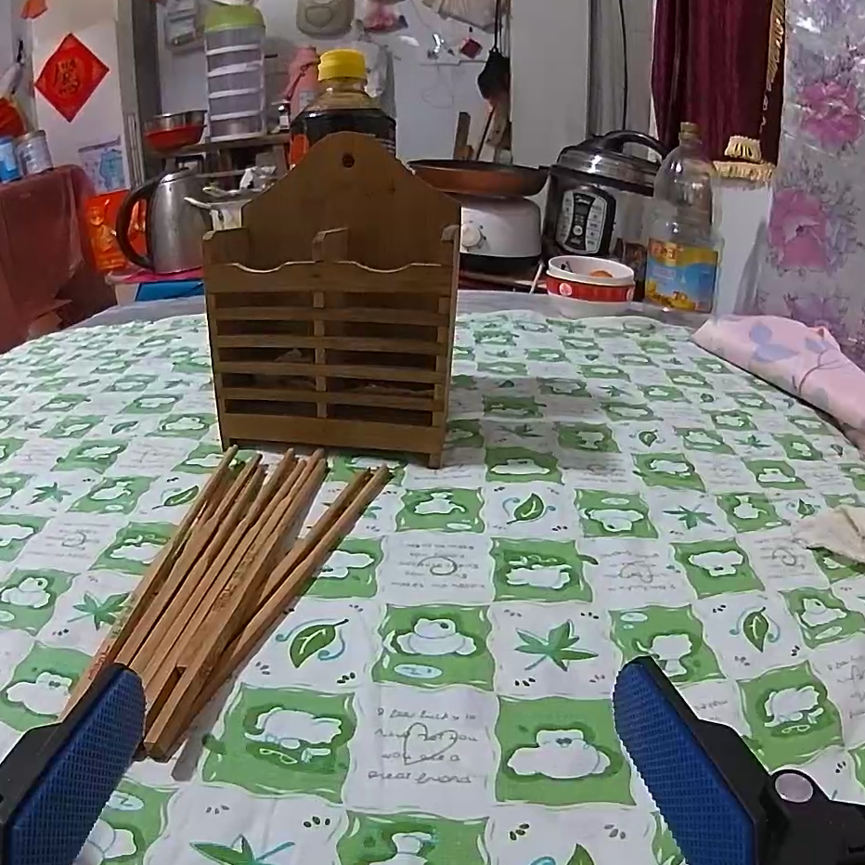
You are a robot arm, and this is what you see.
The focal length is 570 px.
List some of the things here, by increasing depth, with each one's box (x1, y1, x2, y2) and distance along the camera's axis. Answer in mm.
wooden chopstick: [144, 455, 327, 759], 226 mm
wooden chopstick: [65, 446, 237, 711], 239 mm
bottle with yellow cap: [290, 48, 395, 164], 315 mm
clear plastic bottle: [644, 123, 721, 314], 632 mm
red white bowl: [545, 255, 636, 316], 647 mm
white rice cooker: [544, 131, 666, 275], 791 mm
brown frying pan: [409, 159, 548, 199], 821 mm
white rice cooker: [455, 196, 541, 274], 864 mm
stainless steel kettle: [115, 169, 208, 274], 1016 mm

